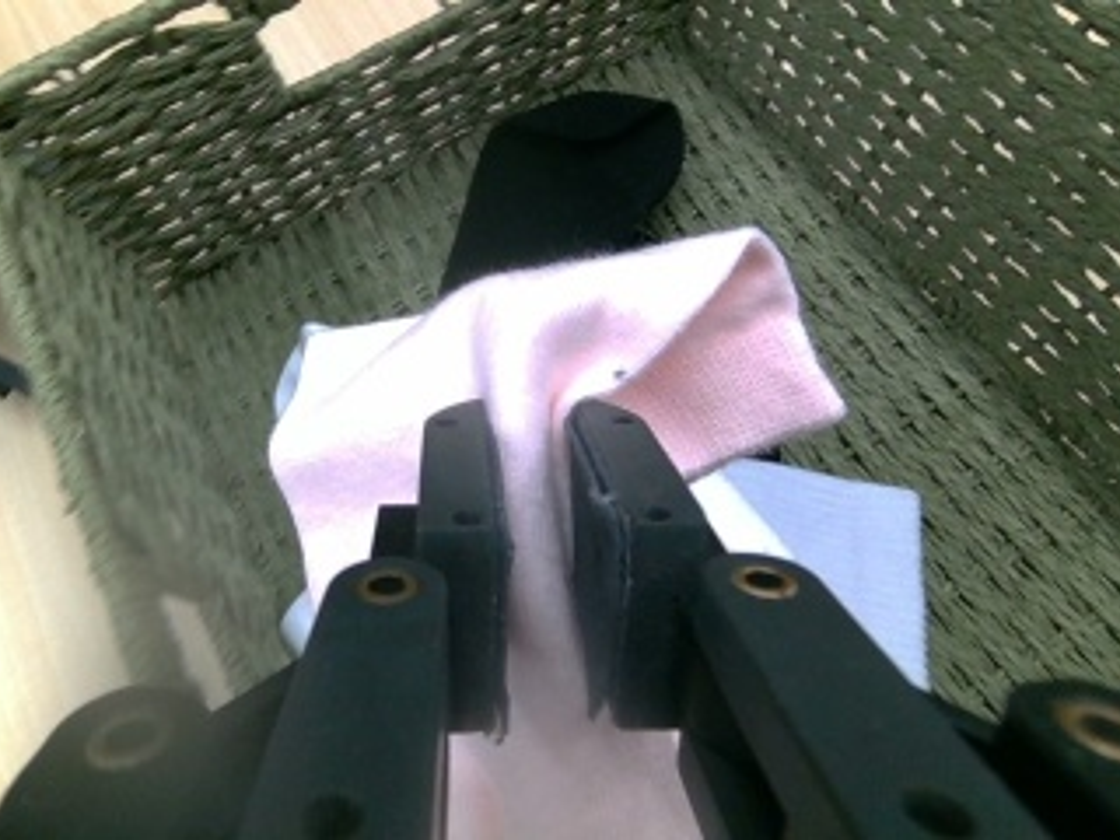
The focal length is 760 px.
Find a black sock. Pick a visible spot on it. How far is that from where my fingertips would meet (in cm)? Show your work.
Where the fingertips would meet: at (521, 463), depth: about 11.2 cm
Black sock: at (561, 173), depth: about 28.7 cm
Forward = object depth - fingertip depth = 28.7 - 11.2 = 17.5 cm
Right of the fingertips: about 2.9 cm
Down from the fingertips: about -9.9 cm
Straight-line distance = sqrt(forward^2 + right^2 + down^2) = sqrt(17.5^2 + 2.9^2 + (-9.9)^2) = 20.3 cm
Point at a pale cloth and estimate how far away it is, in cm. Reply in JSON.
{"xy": [855, 540], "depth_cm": 22.4}
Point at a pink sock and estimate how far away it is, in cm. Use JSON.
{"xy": [698, 351], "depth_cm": 12.4}
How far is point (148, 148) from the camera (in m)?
0.24
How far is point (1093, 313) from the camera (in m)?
0.21
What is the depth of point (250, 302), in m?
0.30
